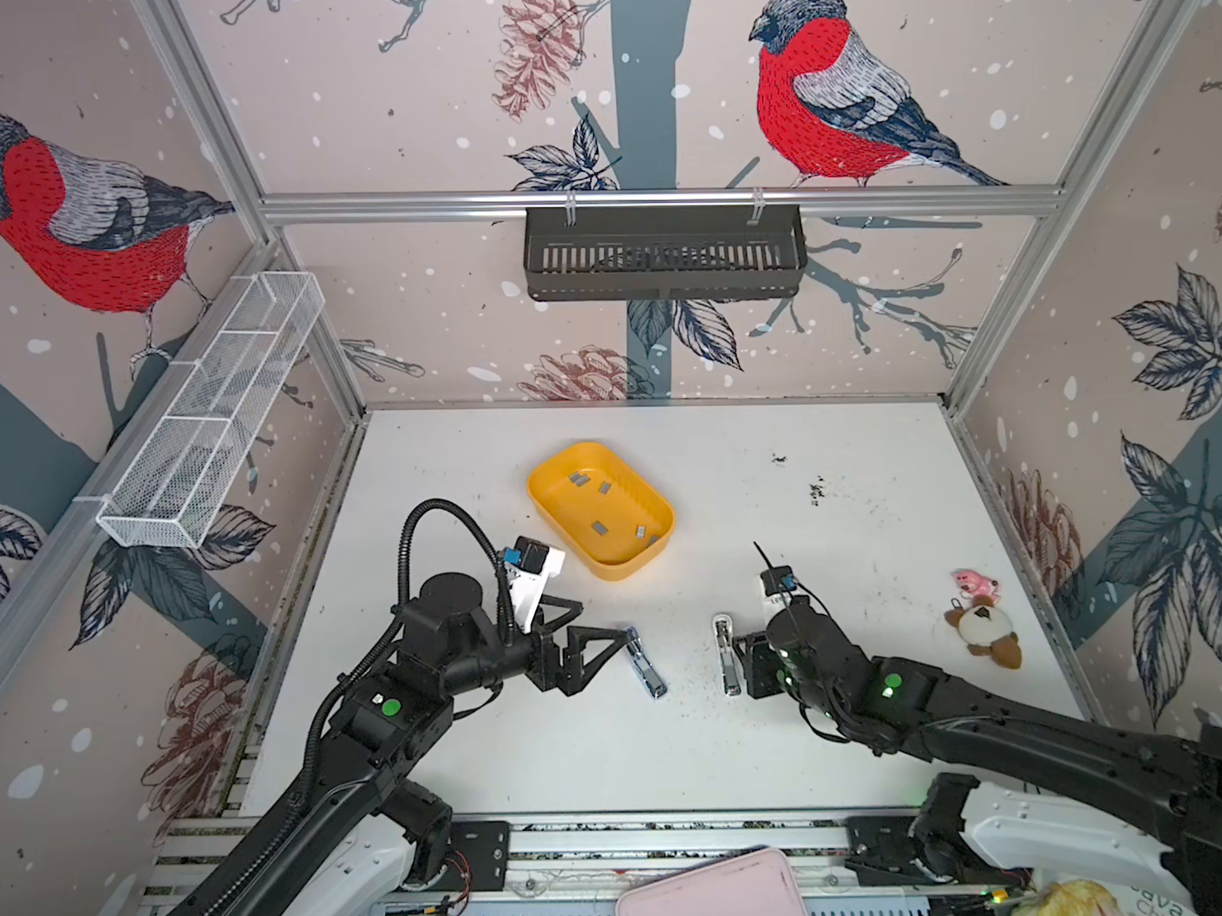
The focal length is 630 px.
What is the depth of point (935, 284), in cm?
108.2
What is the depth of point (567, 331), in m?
1.157
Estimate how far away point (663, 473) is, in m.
1.120
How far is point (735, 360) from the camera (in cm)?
122.0
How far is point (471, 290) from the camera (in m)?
1.086
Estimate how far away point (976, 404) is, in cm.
124.0
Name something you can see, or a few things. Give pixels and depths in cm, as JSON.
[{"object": "black hanging wire basket", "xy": [624, 255], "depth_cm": 107.4}, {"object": "brown plush toy keychain", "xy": [974, 613], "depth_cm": 91.9}]
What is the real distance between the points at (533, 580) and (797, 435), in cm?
69.7
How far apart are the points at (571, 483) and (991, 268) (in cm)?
80.0
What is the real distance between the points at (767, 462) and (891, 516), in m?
0.225
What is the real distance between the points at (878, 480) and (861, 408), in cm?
19.4
